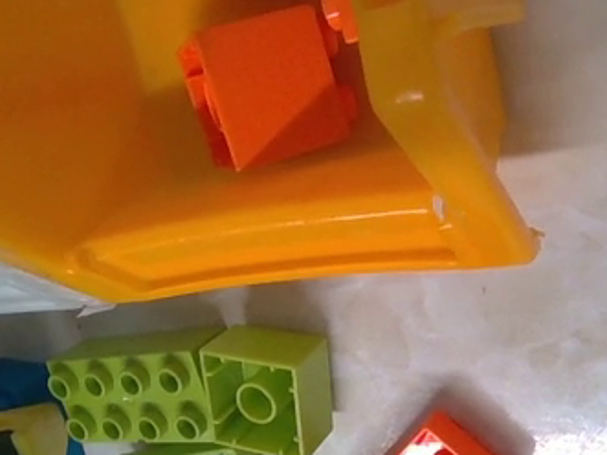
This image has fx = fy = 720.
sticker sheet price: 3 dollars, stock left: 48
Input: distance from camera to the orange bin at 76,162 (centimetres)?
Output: 18.9
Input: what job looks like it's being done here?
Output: it looks like toy blocks are being picked up and put into a bin.
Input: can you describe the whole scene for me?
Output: a yellow-orange plastic bin takes up the top of the view, with a bright orange-red toy block inside it. below it, green toy building bricks and another red-orange one sit on a pale, shiny surface. there's also something blue and yellowish at the lower left edge.
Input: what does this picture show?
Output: it shows a close-up of a yellow-orange plastic bin with colourful toy building bricks in and around it.
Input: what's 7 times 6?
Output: it's 42
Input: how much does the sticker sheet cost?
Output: 3 dollars
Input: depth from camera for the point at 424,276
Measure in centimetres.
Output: 19.2
